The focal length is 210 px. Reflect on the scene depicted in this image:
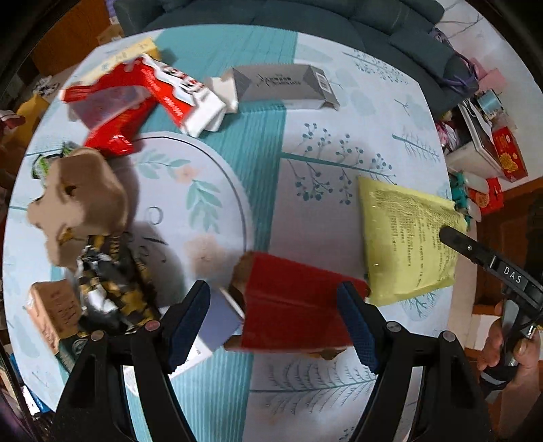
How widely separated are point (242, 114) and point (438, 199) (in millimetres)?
236

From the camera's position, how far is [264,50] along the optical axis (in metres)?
0.201

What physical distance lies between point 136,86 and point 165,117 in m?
0.048

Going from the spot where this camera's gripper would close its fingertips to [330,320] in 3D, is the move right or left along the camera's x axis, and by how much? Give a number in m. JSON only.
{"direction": "right", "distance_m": 0.036}

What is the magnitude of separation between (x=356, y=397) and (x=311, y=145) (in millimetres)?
257

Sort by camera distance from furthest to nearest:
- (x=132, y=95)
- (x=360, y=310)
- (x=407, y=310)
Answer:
(x=407, y=310)
(x=132, y=95)
(x=360, y=310)

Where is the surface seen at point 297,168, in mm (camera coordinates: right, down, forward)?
(24, -54, 176)

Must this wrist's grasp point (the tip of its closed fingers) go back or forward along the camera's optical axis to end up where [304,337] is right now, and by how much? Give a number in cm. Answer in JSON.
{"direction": "back", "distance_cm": 2.3}

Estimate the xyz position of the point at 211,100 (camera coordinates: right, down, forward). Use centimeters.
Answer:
(-4.7, -10.4, 13.9)

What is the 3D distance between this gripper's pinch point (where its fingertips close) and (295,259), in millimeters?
40

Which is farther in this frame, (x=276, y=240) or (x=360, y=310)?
(x=276, y=240)

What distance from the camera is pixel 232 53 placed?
0.194 m

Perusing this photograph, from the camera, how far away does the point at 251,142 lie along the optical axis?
0.572 feet

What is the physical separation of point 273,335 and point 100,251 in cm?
11.9

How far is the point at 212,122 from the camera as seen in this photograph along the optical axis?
15.4 centimetres

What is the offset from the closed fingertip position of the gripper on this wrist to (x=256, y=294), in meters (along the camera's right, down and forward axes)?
(-0.007, -0.001, -0.025)

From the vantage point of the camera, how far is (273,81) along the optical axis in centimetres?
16.6

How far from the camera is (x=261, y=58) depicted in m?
0.197

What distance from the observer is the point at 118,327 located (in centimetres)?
9.5

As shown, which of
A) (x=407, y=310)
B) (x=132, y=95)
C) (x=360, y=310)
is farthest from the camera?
(x=407, y=310)

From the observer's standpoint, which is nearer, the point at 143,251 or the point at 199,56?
the point at 143,251

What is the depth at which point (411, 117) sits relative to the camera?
21.8 centimetres

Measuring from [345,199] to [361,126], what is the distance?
95 mm

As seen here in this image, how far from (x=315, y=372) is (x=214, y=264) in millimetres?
129

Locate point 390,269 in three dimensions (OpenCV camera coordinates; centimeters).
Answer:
(10.5, 3.4, 15.9)

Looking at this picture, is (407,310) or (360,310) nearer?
(360,310)

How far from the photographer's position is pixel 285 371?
147 mm
